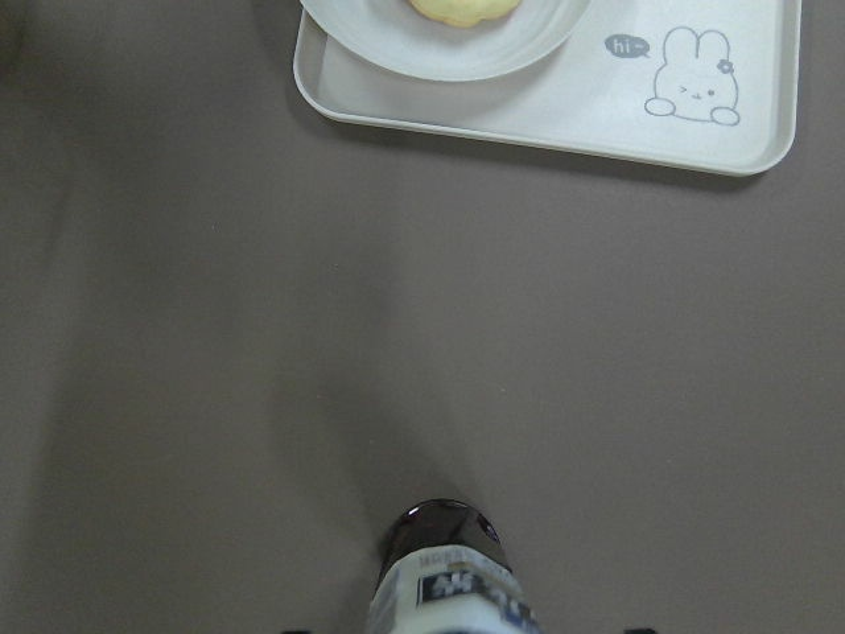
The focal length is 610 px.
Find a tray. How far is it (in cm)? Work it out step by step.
Location: (631, 85)
Opposite edges: (299, 87), (796, 87)
Size in pixels = 796 - 299 = 497 px
Actual size ≈ 31.3 cm
Distance from the camera = focal length × actual size / size in pixels = 610 × 31.3 / 497 = 38.4 cm
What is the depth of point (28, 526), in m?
0.346
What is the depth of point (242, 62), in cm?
38.7
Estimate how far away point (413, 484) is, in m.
0.352
